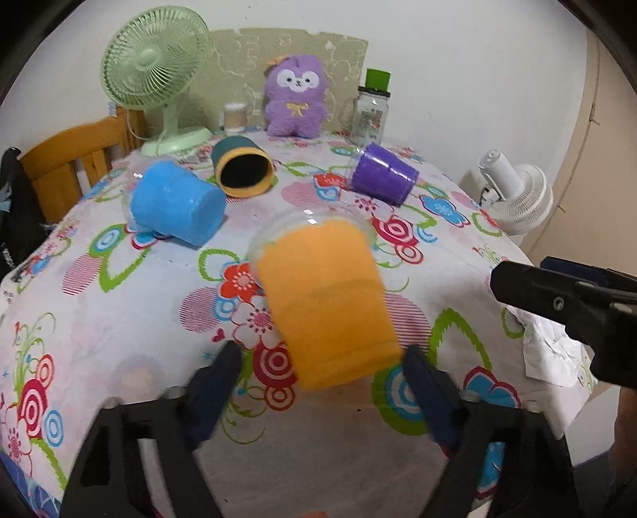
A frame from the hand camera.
Does the spot at x=335, y=95 lie beyond 20 centimeters of the camera? Return a boolean.
True
So how far is the spot at x=490, y=255 from the spot at x=452, y=280? Roughly is fine. Tell me briefly.
Roughly 10 centimeters in a straight line.
Which object, the spot at x=204, y=112 or the spot at x=452, y=280, has more distance to the camera? Tell me briefly.
The spot at x=204, y=112.
Estimate the true distance between the spot at x=335, y=95 and the spot at x=428, y=196. Roughly is fine. Tell me briefly.
40 centimeters
does the camera sit more than 50 centimeters from the spot at x=490, y=255
Return a boolean.
False
Depth to the spot at x=126, y=329, please. Roughly is fine. Tell me briefly.
Looks like 13 centimeters.
Find the distance between the spot at x=200, y=379 and the camera. Roughly is fine. Tell me briefly.
8 centimeters, roughly.
